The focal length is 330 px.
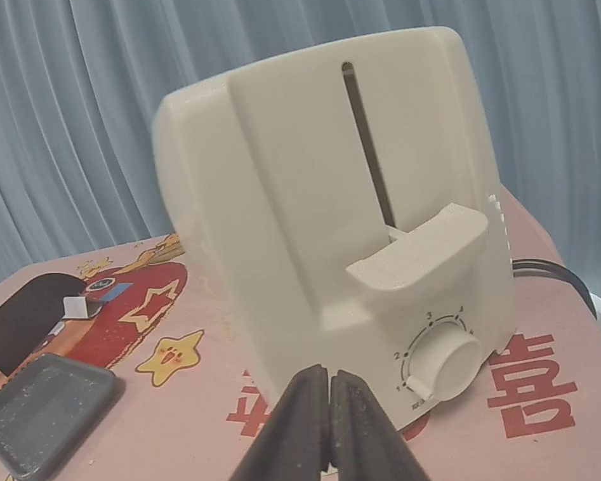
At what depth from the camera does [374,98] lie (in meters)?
0.096

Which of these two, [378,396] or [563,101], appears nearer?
[378,396]

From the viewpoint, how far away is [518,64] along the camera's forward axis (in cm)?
67.6

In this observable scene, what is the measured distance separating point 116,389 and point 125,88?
114.5 cm

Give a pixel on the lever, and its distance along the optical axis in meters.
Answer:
(418, 242), 0.104 meters

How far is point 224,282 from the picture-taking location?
9.7 centimetres

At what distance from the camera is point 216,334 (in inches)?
10.31

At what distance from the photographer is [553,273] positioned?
182 millimetres

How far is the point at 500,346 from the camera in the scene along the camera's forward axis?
0.488ft

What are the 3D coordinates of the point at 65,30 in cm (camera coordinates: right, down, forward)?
(-91.2, -75.7, 95.3)

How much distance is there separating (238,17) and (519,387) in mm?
1012

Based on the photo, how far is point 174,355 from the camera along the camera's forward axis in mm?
255

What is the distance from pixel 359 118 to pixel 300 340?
0.241 feet

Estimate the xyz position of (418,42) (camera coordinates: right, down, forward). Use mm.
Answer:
(40, -68, 97)

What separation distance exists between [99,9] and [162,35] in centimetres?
29.3

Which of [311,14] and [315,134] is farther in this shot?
[311,14]

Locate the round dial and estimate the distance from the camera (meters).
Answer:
(442,354), 0.113 meters

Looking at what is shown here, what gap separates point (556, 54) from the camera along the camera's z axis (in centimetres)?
62.5

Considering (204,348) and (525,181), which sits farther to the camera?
(525,181)
